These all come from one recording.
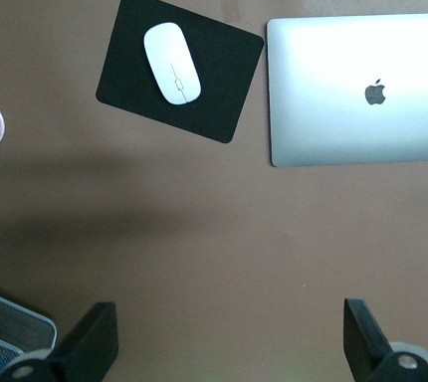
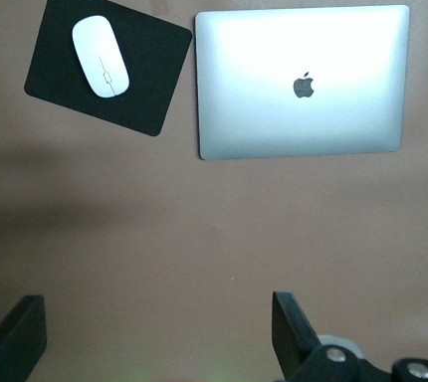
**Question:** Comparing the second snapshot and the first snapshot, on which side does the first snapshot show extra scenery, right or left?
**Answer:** left

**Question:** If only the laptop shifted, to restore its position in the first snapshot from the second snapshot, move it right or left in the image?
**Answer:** right

